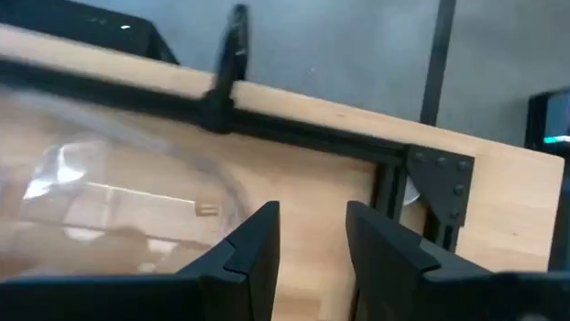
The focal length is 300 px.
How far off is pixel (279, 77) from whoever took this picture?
Measured from the camera, pixel (279, 77) is 1.031 m away.
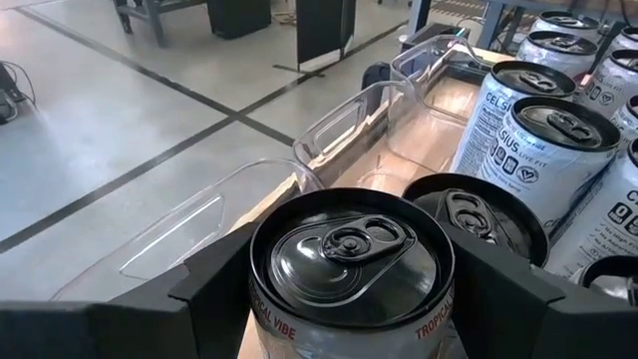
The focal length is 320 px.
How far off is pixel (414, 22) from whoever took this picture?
Measured from the camera, pixel (414, 22) is 2.985 m away.
